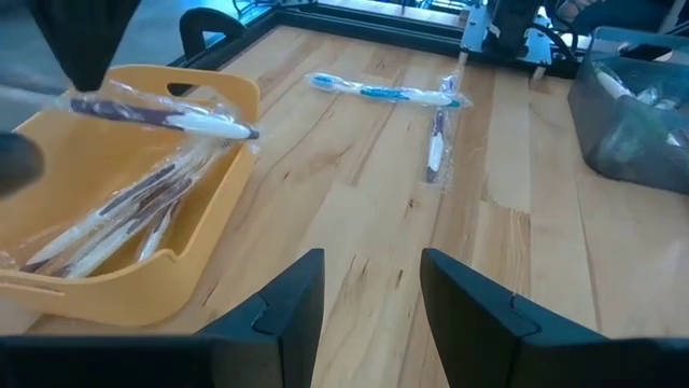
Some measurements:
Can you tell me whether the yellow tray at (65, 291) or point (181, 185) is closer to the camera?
The yellow tray at (65, 291).
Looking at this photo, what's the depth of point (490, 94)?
17.8 inches.
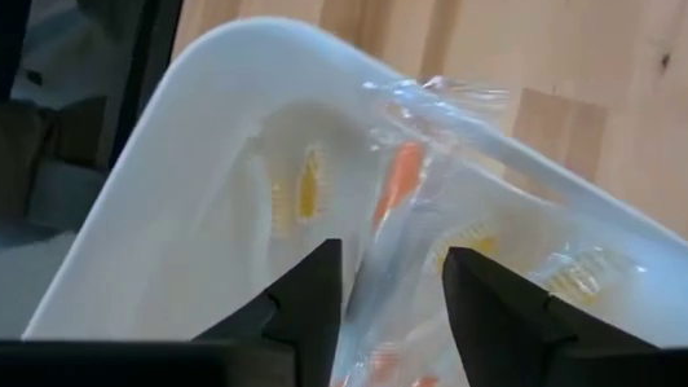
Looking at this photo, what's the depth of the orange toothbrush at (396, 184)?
6.5 inches.
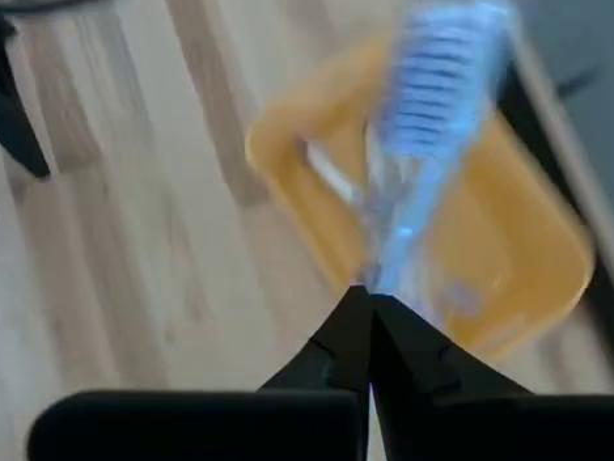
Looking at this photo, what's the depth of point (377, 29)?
14.0 inches.
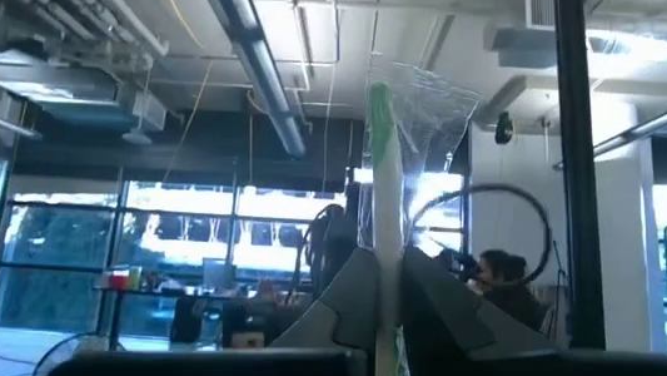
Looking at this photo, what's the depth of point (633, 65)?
126.0 inches.
